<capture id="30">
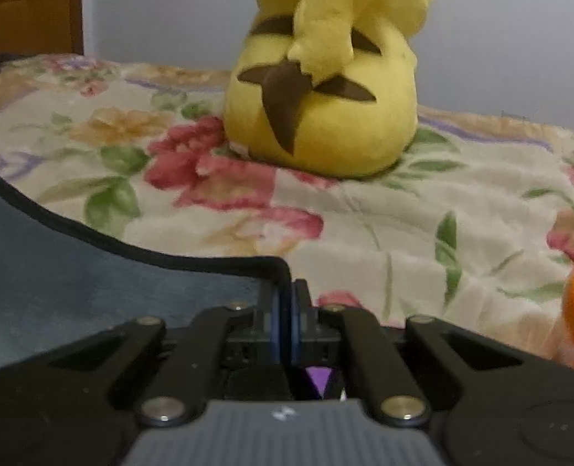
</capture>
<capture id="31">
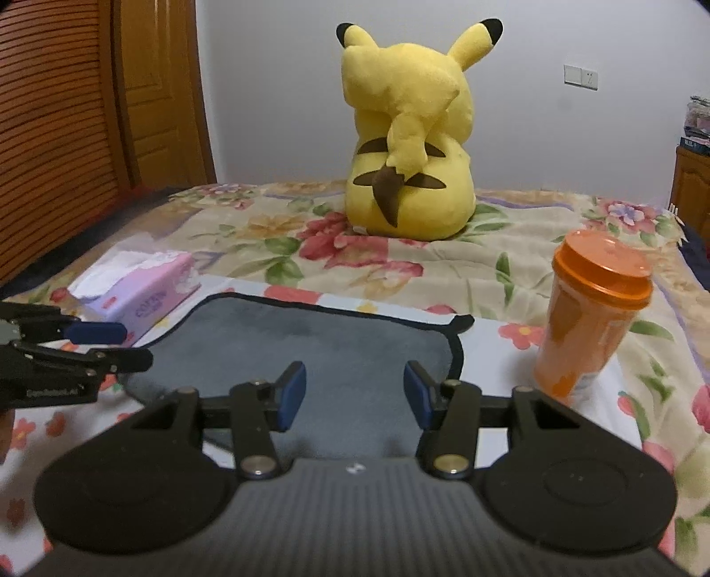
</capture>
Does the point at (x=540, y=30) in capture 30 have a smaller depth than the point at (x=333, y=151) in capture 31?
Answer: Yes
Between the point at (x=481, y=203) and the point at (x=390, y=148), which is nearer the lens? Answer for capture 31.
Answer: The point at (x=390, y=148)
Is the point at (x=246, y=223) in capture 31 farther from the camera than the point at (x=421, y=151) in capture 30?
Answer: Yes
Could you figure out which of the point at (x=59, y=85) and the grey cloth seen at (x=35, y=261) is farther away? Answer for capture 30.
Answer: The point at (x=59, y=85)
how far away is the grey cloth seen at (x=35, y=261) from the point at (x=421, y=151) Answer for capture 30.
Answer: 48.9 cm
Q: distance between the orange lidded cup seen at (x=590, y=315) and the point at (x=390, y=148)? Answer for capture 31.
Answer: 38.9 cm
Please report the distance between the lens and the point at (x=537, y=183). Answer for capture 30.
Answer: 48.0 cm
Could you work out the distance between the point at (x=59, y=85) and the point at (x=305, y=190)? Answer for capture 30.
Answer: 53.6 cm
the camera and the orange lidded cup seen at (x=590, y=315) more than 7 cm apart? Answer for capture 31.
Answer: Yes
